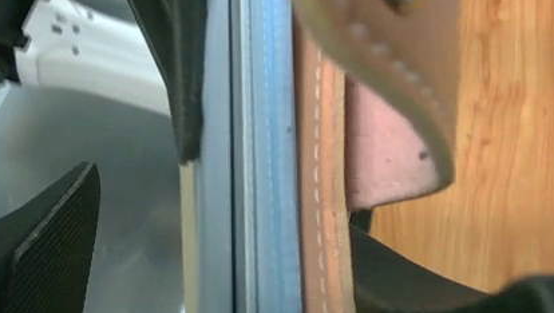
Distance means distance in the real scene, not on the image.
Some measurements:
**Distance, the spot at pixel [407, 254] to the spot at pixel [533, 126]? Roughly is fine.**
0.17 meters.

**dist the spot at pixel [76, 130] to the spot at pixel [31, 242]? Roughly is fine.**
0.61 meters.

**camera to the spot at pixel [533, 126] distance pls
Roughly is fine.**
0.55 meters.

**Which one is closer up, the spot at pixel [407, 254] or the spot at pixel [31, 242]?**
The spot at pixel [31, 242].

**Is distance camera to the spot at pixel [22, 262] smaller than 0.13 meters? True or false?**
True.

